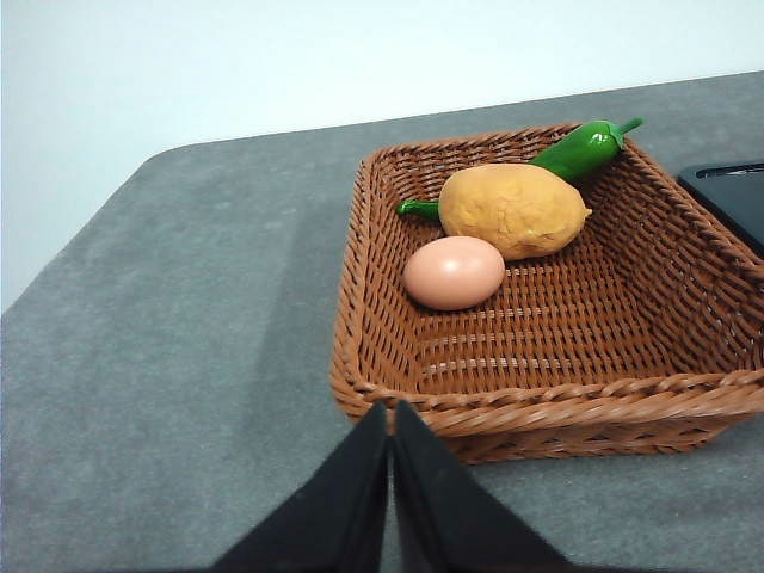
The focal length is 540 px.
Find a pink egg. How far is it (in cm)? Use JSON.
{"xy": [451, 273], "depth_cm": 30.7}
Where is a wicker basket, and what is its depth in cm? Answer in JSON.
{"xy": [618, 343], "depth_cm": 29.0}
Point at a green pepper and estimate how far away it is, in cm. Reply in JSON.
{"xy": [592, 143], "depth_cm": 37.0}
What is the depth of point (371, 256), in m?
0.30
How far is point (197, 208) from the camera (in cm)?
53.7
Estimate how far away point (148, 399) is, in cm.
31.2
